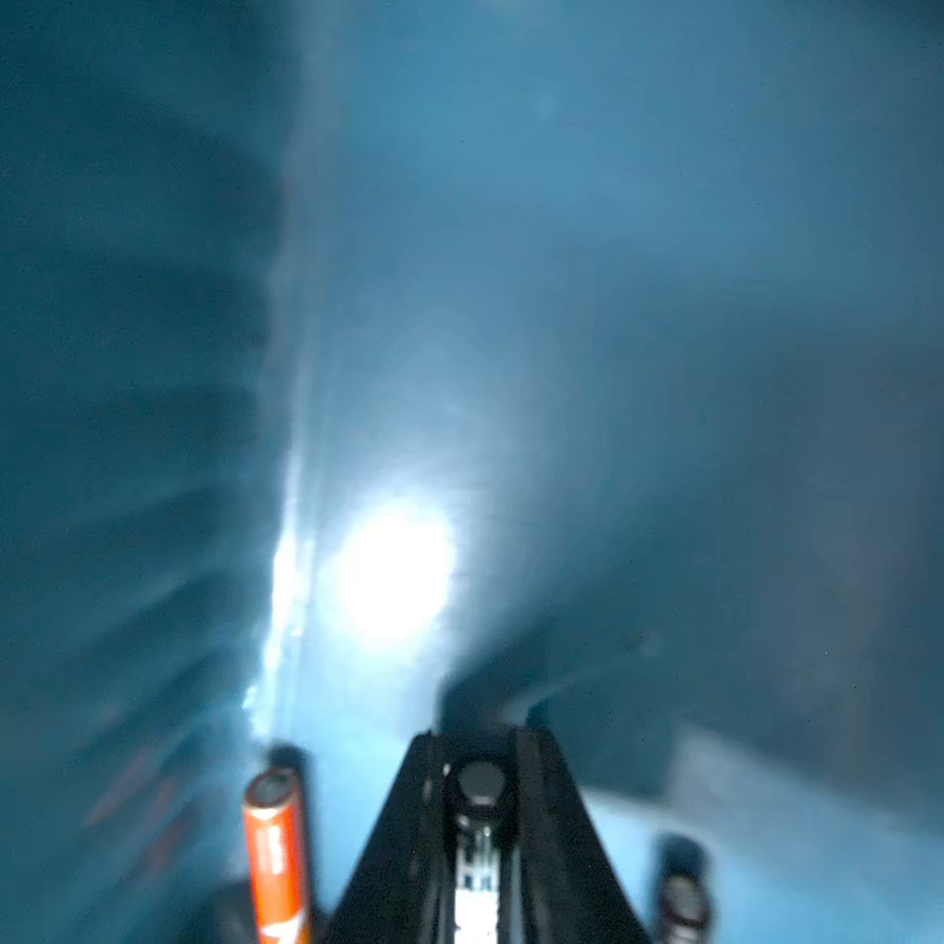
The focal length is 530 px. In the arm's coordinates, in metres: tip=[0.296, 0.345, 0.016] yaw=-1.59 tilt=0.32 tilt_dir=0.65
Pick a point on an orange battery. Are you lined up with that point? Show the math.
Orange battery: at (275, 850)
Where the gripper would land: (484, 770)
Error right in the image ~ -0.036 m
Error up in the image ~ -0.014 m
Image right, in the arm's axes = (cos(yaw), sin(yaw)) = (cos(-1.59), sin(-1.59)) = (-0.019, -1.000)
Image up, in the arm's axes = (-sin(yaw), cos(yaw)) = (1.000, -0.019)
Move = error right * image right + error up * image up = -0.036 * (-0.019, -1.000) + (-0.014) * (1.000, -0.019) = (-0.013, 0.036) m
Goal = tip + move = (0.296, 0.345) + (-0.013, 0.036) = (0.283, 0.381) m
Length of the move = sqrt((-0.013)**2 + 0.036**2) = 0.038 m
Lined up (within 0.02 m)? 0.038 >= 0.02, so no
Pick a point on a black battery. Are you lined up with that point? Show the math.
Black battery: at (477, 789)
Where the gripper would land: (484, 770)
Error right in the image ~ 0.001 m
Error up in the image ~ 0.005 m, ignoring height (the point only appears below the landing spot because of the viewpoint)
Image right, in the arm's axes = (cos(yaw), sin(yaw)) = (cos(-1.59), sin(-1.59)) = (-0.019, -1.000)
Image up, in the arm's axes = (-sin(yaw), cos(yaw)) = (1.000, -0.019)
Move = error right * image right + error up * image up = 0.001 * (-0.019, -1.000) + 0.005 * (1.000, -0.019) = (0.005, -0.001) m
Goal = tip + move = (0.296, 0.345) + (0.005, -0.001) = (0.301, 0.344) m
Length of the move = sqrt(0.005**2 + (-0.001)**2) = 0.005 m
Lined up (within 0.02 m)? 0.005 < 0.02, so yes
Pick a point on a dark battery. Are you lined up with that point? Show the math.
Dark battery: at (682, 903)
Where the gripper would land: (484, 770)
Error right in the image ~ 0.035 m
Error up in the image ~ -0.019 m
Image right, in the arm's axes = (cos(yaw), sin(yaw)) = (cos(-1.59), sin(-1.59)) = (-0.019, -1.000)
Image up, in the arm's axes = (-sin(yaw), cos(yaw)) = (1.000, -0.019)
Move = error right * image right + error up * image up = 0.035 * (-0.019, -1.000) + (-0.019) * (1.000, -0.019) = (-0.020, -0.035) m
Goal = tip + move = (0.296, 0.345) + (-0.020, -0.035) = (0.276, 0.310) m
Length of the move = sqrt((-0.020)**2 + (-0.035)**2) = 0.040 m
Lined up (within 0.02 m)? 0.040 >= 0.02, so no
